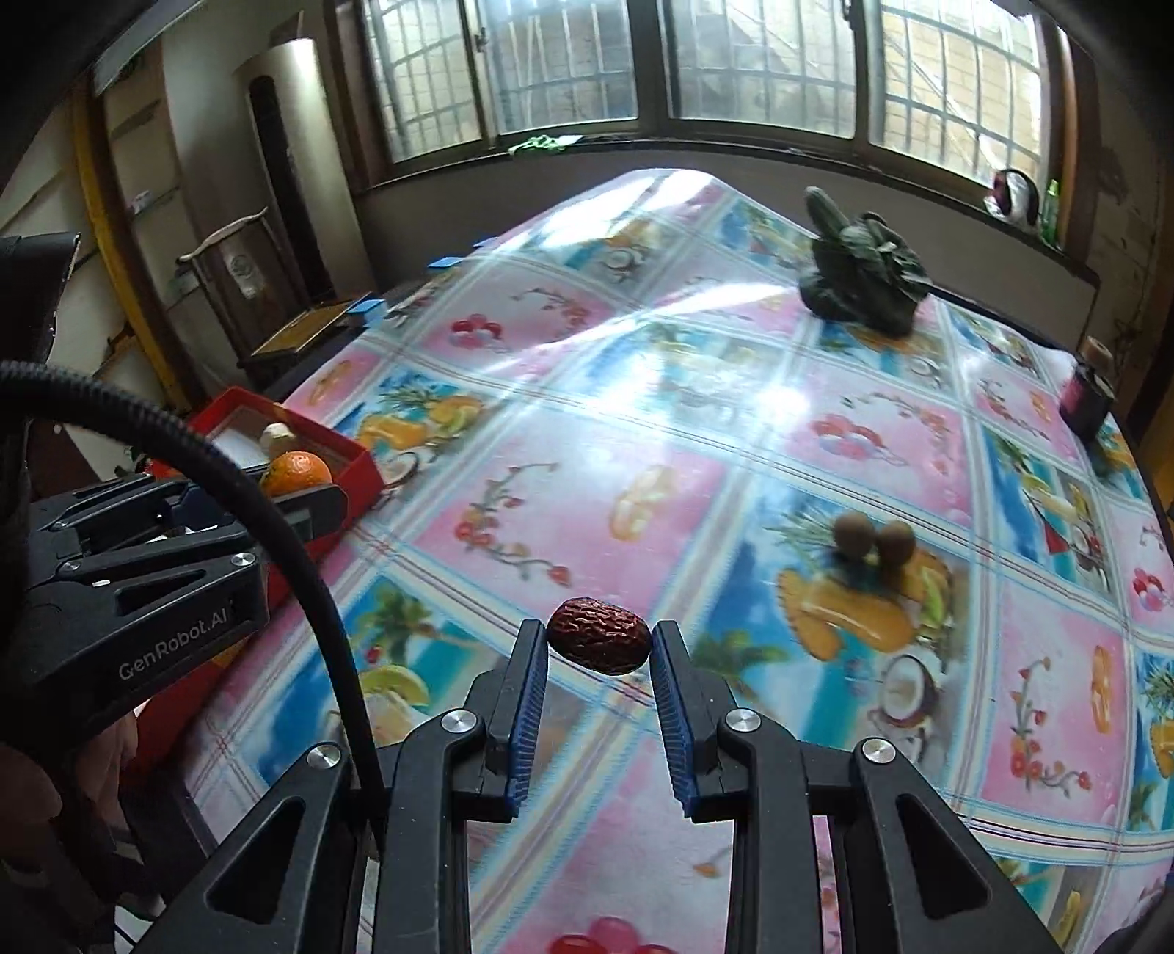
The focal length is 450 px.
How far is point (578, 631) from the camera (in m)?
0.116
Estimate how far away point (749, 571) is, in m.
0.195
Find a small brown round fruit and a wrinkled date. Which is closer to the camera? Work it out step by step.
Small brown round fruit: pixel (853, 534), depth ≈ 18.1 cm
Wrinkled date: pixel (593, 634), depth ≈ 11.5 cm
Comparison: 11.5 < 18.1
Closer: wrinkled date
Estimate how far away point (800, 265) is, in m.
0.413
